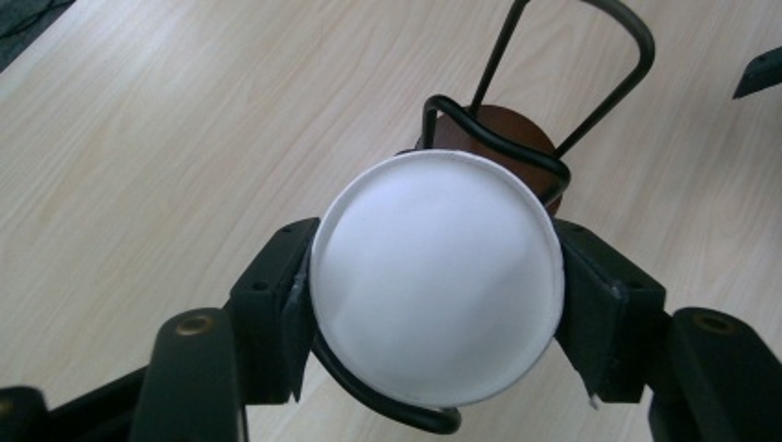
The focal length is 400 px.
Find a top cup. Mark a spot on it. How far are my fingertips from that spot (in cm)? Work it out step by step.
Where the fingertips would meet: at (425, 247), depth ≈ 11.4 cm
Top cup: at (436, 284), depth ≈ 8.3 cm
Ahead = object depth − fingertip depth = 8.3 − 11.4 = -3.1 cm
Right of the fingertips ≈ 0.0 cm
Down from the fingertips ≈ 0.6 cm
Distance = √(ahead² + right² + down²) = √((-3.1)² + 0.0² + 0.6²) = 3.2 cm
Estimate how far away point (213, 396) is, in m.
0.05
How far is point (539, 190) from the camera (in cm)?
27.3
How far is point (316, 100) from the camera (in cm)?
30.3
